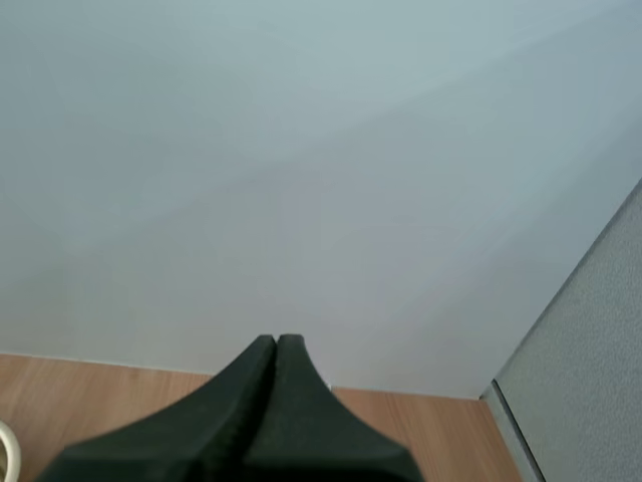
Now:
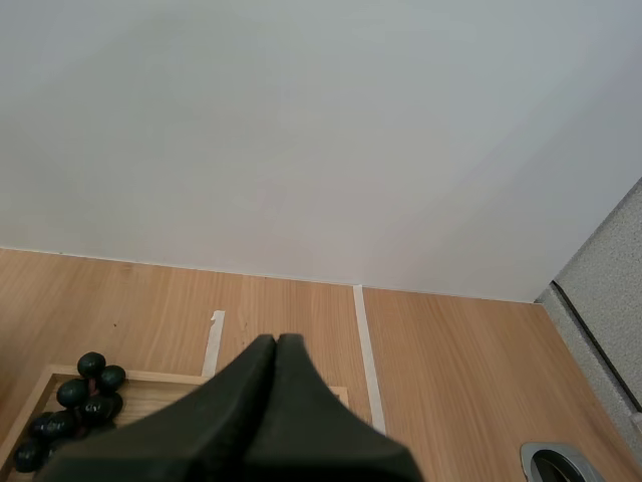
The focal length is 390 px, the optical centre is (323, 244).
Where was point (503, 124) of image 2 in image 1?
[433, 272]
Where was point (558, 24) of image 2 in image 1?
[463, 213]
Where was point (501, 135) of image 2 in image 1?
[433, 279]
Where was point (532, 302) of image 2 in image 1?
[477, 399]
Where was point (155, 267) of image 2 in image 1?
[158, 371]
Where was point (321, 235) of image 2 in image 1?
hidden
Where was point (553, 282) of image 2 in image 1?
[494, 381]
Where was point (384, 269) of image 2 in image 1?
[349, 373]
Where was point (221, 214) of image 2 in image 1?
[215, 332]
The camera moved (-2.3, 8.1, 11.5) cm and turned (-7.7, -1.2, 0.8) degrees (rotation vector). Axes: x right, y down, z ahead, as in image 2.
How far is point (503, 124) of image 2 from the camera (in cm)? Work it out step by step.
In image 1: (433, 272)
Lens distortion: small
With the camera's turn undone = (433, 272) rotated by (7.7, 1.2, -0.8) degrees = (442, 218)
Parallax in y = 218 - 124 = 94 px
Pixels from centre = 218 - 244 = -26 px
Depth = (focal length * move down - pixels from centre * move ahead) / parallax = (390 * 8.1 - (-26) * 11.5) / 94 = (3159 - (-299)) / 94 = 3458 / 94 = 36.8 cm
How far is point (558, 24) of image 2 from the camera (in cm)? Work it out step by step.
In image 1: (463, 213)
Lens distortion: small
With the camera's turn undone = (463, 213) rotated by (7.7, 1.2, -0.8) degrees = (474, 157)
Parallax in y = 157 - 24 = 133 px
Pixels from centre = 157 - 244 = -87 px
Depth = (focal length * move down - pixels from centre * move ahead) / parallax = (390 * 8.1 - (-87) * 11.5) / 133 = (3159 - (-1000.5)) / 133 = 4159.5 / 133 = 31.3 cm
